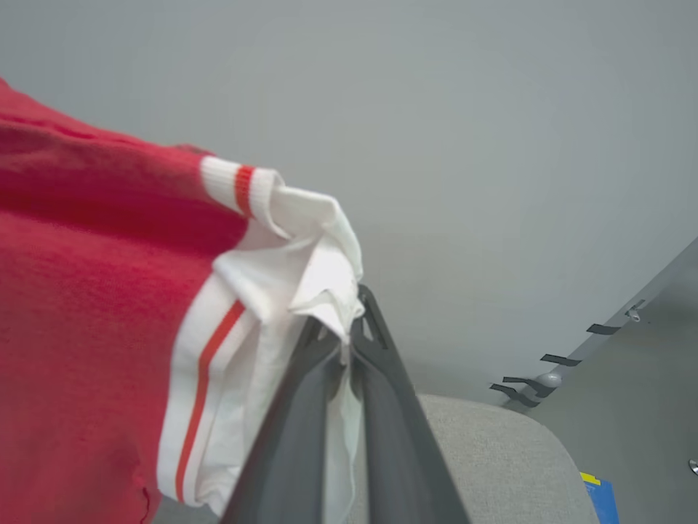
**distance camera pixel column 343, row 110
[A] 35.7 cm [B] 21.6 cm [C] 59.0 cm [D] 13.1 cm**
A

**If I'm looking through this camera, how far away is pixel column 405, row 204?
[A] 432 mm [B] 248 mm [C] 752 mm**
A

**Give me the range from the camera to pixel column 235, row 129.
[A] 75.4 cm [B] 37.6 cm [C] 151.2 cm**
B

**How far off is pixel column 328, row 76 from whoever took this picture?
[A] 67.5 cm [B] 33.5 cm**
B

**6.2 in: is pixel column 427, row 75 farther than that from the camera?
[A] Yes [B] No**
A

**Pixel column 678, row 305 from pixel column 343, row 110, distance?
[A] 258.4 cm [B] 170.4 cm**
B

